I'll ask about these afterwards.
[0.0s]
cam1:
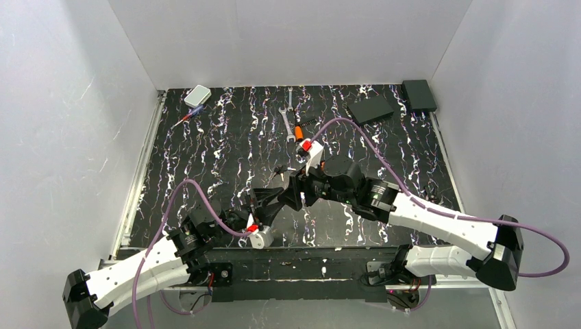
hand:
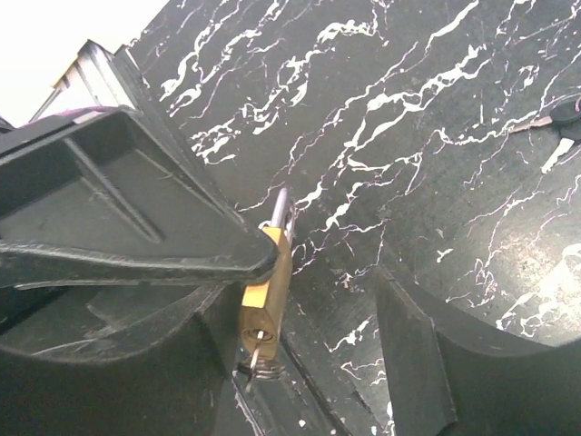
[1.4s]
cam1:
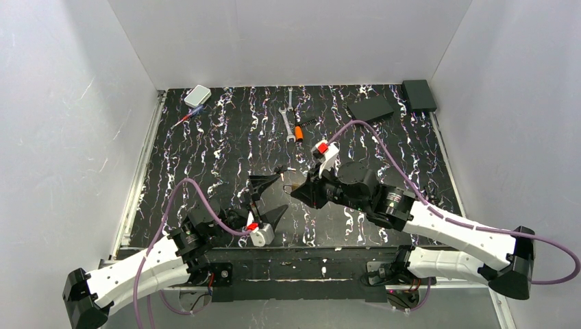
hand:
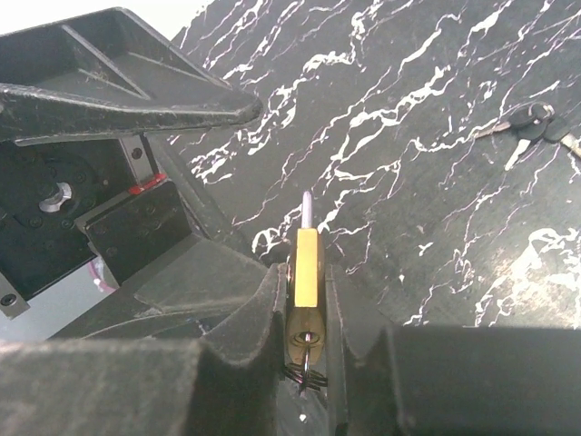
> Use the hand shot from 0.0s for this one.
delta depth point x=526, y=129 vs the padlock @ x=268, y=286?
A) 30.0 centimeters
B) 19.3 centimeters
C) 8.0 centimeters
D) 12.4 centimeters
B
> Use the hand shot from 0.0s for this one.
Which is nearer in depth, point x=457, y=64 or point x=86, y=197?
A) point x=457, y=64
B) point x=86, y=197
B
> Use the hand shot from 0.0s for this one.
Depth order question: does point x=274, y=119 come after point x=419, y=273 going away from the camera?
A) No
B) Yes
B
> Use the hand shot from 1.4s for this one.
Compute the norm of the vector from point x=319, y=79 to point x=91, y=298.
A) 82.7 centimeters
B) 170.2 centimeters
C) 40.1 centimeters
C
